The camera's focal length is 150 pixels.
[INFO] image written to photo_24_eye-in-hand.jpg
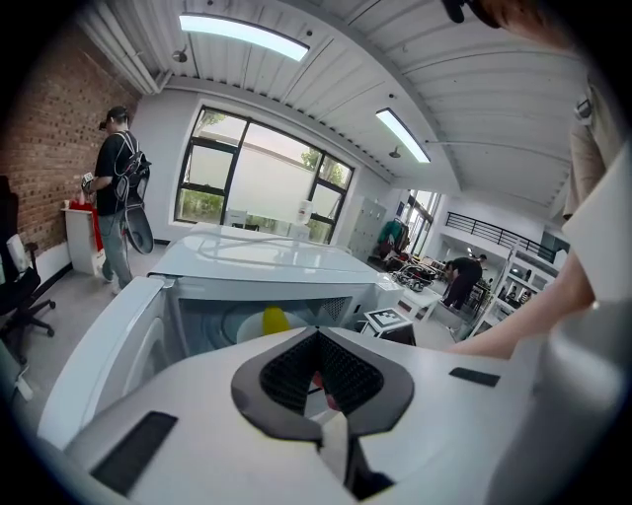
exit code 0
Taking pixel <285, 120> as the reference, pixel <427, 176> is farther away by 1.8 ft.
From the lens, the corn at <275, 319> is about 0.9 ft away.
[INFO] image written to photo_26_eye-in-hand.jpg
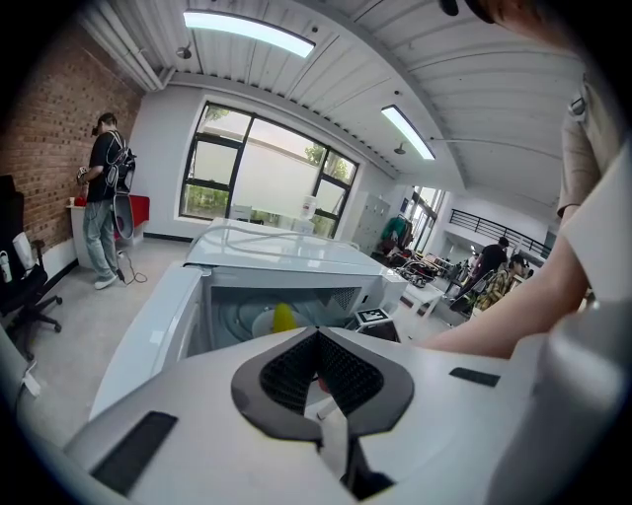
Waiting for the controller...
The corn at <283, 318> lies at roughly 1.1 ft from the camera.
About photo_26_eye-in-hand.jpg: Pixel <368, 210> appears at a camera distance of 10.6 ft.
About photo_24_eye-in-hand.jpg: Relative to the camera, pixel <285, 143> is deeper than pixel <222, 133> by 1.9 ft.
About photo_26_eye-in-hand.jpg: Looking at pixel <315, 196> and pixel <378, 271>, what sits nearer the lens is pixel <378, 271>.
